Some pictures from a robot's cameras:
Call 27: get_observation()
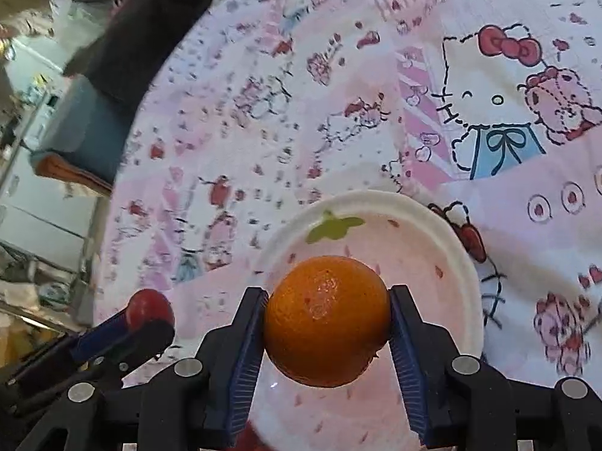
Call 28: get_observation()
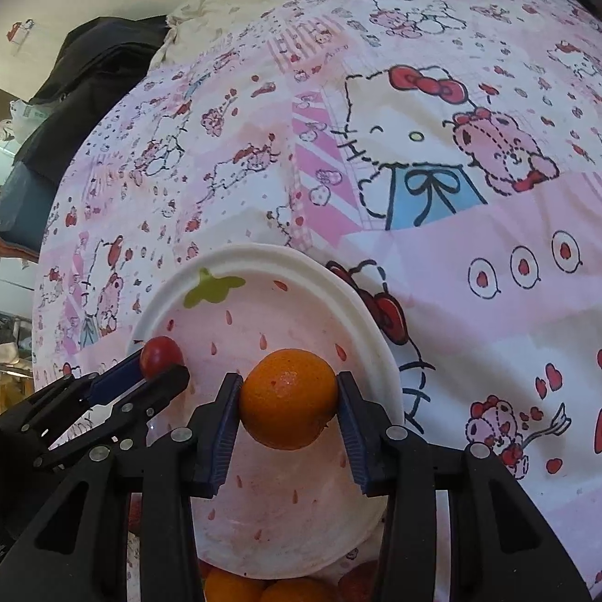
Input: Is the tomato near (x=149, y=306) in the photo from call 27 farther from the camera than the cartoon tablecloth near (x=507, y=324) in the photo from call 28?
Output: Yes
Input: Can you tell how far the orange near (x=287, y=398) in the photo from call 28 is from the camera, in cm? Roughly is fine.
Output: 10
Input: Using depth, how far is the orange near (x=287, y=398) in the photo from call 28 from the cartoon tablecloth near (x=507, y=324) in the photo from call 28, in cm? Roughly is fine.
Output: 9
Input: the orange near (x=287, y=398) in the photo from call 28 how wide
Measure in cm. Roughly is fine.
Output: 4
